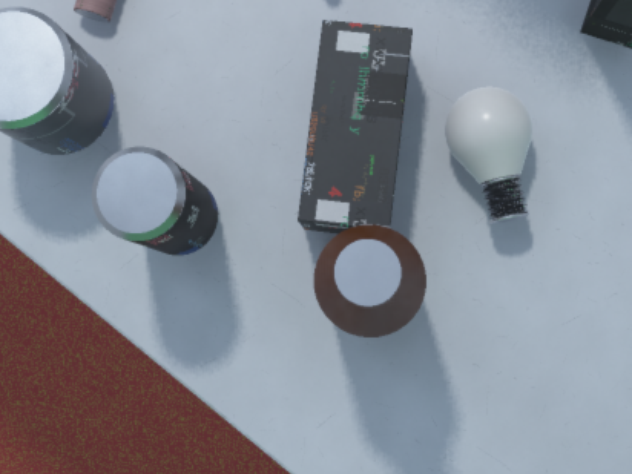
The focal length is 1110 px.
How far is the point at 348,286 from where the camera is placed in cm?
50.1

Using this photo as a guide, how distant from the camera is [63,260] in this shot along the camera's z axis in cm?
74.5

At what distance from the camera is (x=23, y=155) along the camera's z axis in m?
0.752

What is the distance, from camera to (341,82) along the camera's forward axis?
67.8 cm

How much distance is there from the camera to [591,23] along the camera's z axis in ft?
2.331

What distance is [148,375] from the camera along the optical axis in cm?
168.6

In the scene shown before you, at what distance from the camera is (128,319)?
73.9 centimetres

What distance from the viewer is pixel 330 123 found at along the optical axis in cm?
67.6

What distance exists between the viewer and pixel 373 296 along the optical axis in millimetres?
500
